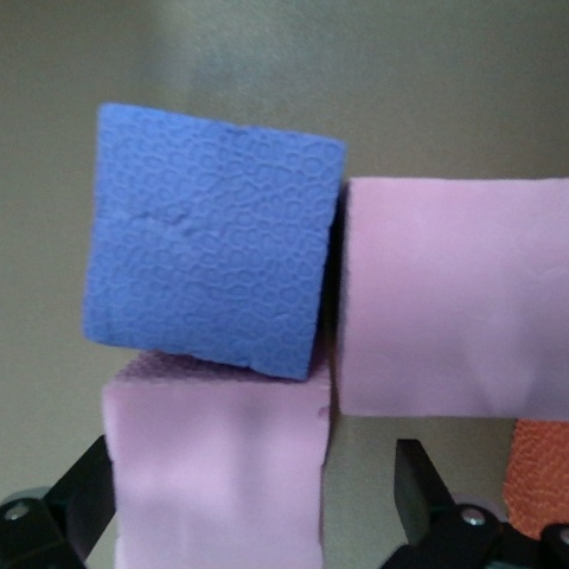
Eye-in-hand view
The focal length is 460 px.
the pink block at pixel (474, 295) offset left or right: Right by 2 in.
